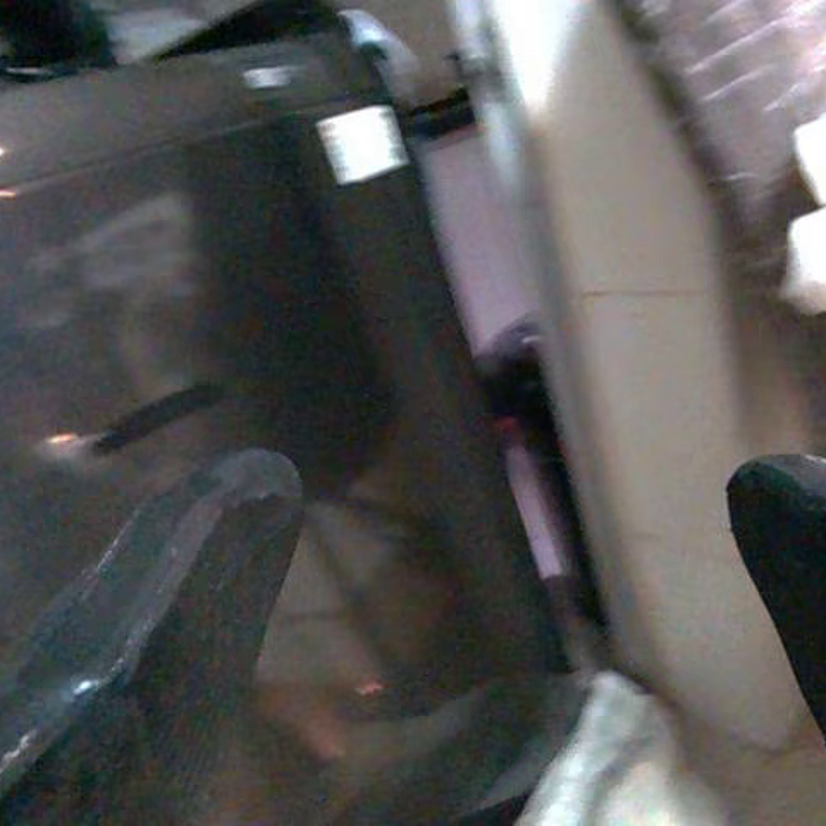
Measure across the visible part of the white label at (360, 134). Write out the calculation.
Real size: about 5.0 cm
Endpoints: (353, 112), (374, 176)
Apparent size = sqrt((374 - 353)^2 + (176 - 112)^2) = 67 px
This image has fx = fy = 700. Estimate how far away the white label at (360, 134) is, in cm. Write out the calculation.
Depth = focal length * real size / apparent size = 700 * 5.0 / 67 = 52.2 cm
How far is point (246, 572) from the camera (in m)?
0.082
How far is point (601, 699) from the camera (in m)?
0.835
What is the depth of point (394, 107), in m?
0.577
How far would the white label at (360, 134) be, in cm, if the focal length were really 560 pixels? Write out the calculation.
Depth = focal length * real size / apparent size = 560 * 5.0 / 67 = 41.8 cm
